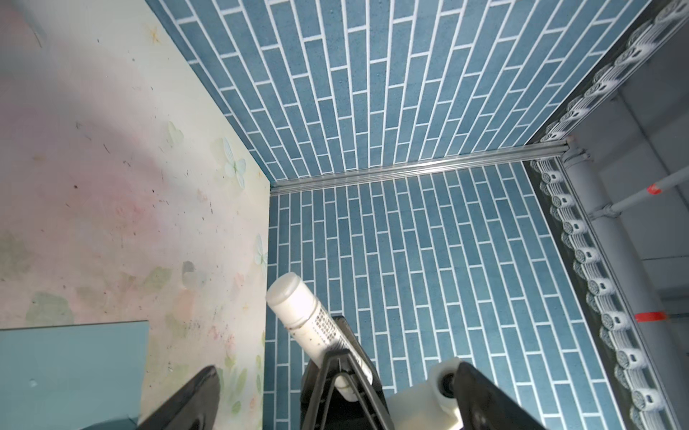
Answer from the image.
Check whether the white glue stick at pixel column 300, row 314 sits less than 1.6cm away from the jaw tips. No.
